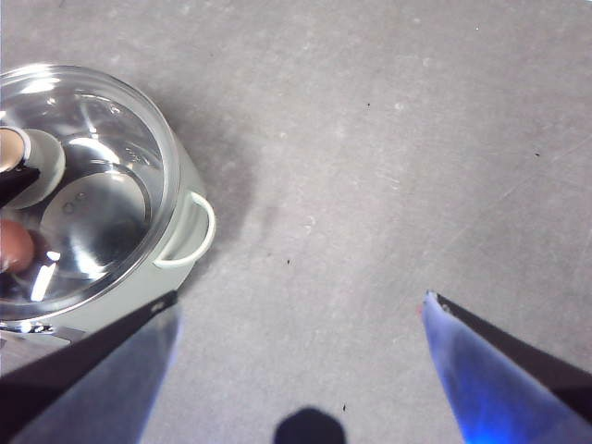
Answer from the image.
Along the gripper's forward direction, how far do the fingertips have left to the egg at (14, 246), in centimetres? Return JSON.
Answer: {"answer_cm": 24.6}
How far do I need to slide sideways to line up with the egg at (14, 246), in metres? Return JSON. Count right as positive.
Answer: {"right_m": -0.273}
